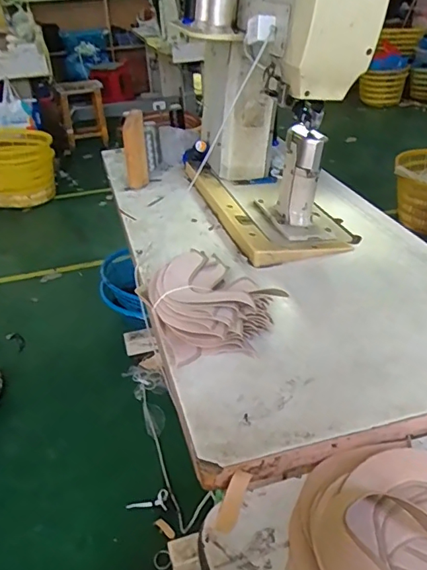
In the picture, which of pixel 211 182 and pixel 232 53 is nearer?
pixel 232 53

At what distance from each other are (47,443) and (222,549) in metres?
1.17

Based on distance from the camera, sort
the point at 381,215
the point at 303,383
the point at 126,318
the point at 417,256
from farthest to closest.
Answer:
the point at 126,318, the point at 381,215, the point at 417,256, the point at 303,383

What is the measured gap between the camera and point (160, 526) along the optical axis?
1.29 metres

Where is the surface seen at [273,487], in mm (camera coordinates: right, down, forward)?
(66, 224, 539)

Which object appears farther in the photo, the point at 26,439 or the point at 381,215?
the point at 26,439

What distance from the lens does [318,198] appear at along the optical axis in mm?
1093

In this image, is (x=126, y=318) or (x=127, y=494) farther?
(x=126, y=318)

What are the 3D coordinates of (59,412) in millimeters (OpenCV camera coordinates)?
(-493, 408, 1574)

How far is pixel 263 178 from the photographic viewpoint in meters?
1.21

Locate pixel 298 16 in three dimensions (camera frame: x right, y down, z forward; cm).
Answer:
(13.2, -41.5, 77.5)

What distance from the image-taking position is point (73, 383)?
1770 mm

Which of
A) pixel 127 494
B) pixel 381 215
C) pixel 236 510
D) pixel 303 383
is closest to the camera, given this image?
pixel 236 510

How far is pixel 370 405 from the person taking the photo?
59.4 centimetres

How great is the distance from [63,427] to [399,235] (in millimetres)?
1143

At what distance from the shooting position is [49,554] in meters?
1.31

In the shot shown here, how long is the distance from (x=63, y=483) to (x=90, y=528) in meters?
0.17

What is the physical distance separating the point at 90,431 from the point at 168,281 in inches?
38.36

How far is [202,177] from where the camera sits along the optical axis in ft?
3.92

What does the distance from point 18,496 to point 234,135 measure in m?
1.17

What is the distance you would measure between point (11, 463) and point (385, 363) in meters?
1.25

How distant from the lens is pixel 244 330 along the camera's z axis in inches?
26.74

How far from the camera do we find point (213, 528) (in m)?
0.50
